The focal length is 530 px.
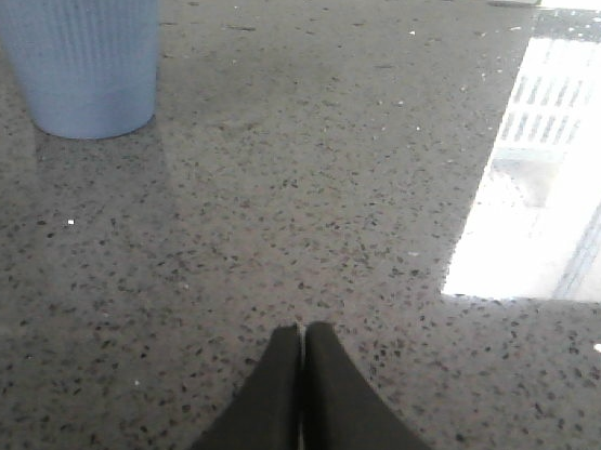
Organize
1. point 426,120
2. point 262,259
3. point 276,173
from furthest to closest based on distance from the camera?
point 426,120
point 276,173
point 262,259

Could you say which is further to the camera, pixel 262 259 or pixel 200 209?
pixel 200 209

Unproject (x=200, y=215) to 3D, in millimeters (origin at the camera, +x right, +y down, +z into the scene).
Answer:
(-39, -4, 210)

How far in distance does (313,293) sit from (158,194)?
0.269 ft

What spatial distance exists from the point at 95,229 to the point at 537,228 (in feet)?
0.581

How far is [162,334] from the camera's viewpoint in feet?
0.531

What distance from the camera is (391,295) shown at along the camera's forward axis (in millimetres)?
183

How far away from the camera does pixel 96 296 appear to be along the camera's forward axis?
0.565 ft

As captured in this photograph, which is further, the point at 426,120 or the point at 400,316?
the point at 426,120

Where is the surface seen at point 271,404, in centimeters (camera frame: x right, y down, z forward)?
(-0.4, 2.8, 8.2)

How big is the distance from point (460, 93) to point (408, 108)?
0.155 ft

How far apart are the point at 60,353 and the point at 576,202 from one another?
218 mm

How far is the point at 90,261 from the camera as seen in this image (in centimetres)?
18.5

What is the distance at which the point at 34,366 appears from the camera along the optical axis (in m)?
0.150

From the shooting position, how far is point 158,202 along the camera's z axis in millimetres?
215

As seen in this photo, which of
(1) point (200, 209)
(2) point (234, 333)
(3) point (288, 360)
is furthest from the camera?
(1) point (200, 209)

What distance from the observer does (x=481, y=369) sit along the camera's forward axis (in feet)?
0.531

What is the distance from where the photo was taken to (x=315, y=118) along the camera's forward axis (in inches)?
11.27

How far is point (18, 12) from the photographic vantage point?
0.206m

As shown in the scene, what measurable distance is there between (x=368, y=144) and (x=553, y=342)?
133 millimetres

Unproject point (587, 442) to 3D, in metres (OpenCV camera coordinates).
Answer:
(0.078, 0.059, 0.145)

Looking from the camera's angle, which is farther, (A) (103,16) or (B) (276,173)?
(B) (276,173)

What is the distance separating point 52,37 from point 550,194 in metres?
0.224
